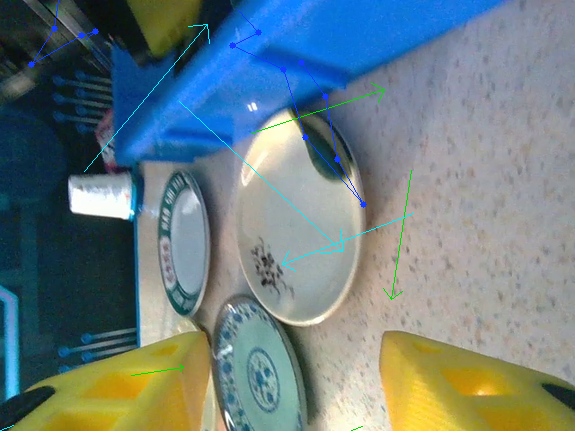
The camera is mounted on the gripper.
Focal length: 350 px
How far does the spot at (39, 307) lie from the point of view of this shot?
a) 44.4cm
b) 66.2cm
b
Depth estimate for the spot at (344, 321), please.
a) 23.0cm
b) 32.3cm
a
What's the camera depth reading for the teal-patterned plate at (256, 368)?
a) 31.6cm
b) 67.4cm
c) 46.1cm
a
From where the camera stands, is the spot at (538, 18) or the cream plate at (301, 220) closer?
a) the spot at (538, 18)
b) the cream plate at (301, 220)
a
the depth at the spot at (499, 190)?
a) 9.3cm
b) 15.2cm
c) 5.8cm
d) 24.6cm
b
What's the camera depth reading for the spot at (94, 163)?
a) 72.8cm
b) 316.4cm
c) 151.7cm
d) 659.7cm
a
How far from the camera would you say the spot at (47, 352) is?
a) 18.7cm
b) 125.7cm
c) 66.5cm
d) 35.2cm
c
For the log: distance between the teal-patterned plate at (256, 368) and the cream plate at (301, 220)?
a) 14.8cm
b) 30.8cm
a
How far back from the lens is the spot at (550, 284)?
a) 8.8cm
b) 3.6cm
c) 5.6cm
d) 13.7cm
d
